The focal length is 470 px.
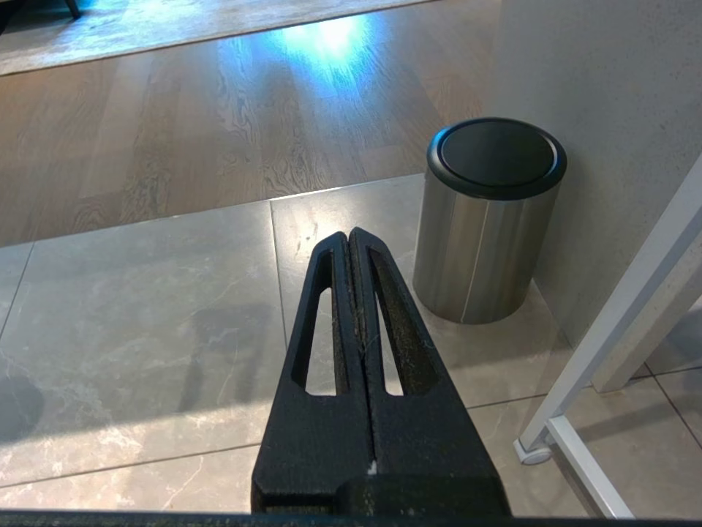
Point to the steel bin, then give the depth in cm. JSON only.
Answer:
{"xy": [484, 219], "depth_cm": 71.5}

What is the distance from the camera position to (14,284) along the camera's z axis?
100.4 cm

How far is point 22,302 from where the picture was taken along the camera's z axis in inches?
38.11

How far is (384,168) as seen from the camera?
3.944 ft

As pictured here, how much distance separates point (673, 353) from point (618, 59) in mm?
513

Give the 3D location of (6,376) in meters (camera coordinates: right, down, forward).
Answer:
(-0.670, 0.220, 0.852)

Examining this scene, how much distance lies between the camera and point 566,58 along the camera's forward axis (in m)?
0.727

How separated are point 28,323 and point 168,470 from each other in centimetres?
48.1

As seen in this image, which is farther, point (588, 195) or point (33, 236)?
point (33, 236)

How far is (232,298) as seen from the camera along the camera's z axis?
0.953 metres

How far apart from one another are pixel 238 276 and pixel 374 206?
357 mm

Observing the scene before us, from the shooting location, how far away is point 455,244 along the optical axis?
77.3 cm

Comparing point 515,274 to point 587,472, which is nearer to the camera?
point 587,472

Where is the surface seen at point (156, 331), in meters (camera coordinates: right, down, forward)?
(-0.388, 0.137, 0.907)

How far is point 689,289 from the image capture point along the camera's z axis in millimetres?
606

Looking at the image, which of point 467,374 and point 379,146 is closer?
point 467,374

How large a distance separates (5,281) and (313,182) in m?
0.758

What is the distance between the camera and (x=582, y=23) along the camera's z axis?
2.223 feet
